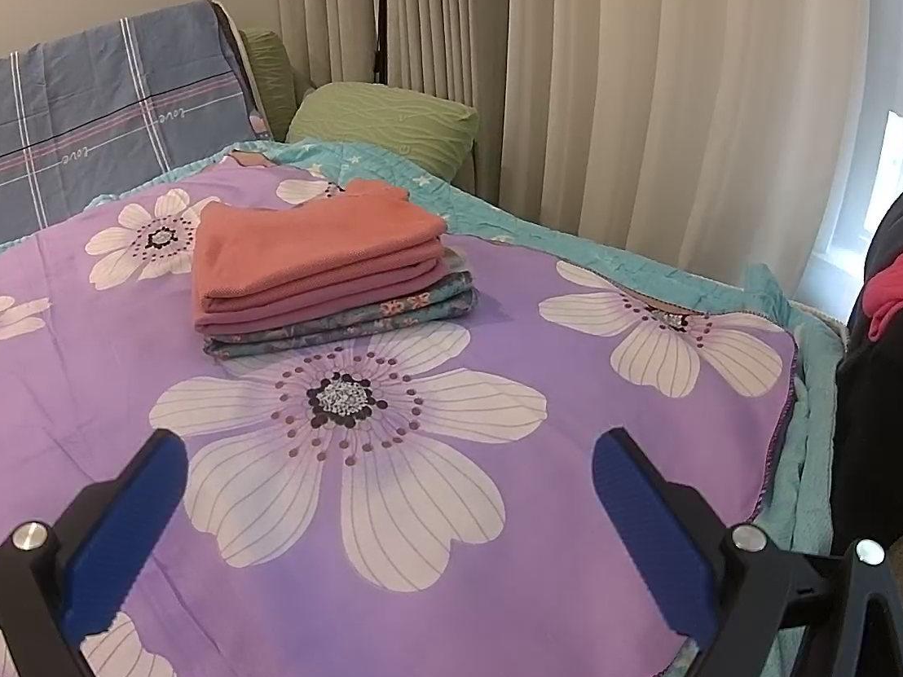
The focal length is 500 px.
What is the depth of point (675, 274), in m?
0.52
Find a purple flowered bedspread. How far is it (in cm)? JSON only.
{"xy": [389, 613], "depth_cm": 20.2}
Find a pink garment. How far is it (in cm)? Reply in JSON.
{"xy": [330, 300], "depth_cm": 36.9}
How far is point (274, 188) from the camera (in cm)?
77.5
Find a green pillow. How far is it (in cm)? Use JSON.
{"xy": [434, 131], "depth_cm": 88.4}
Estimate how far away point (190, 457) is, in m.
0.28
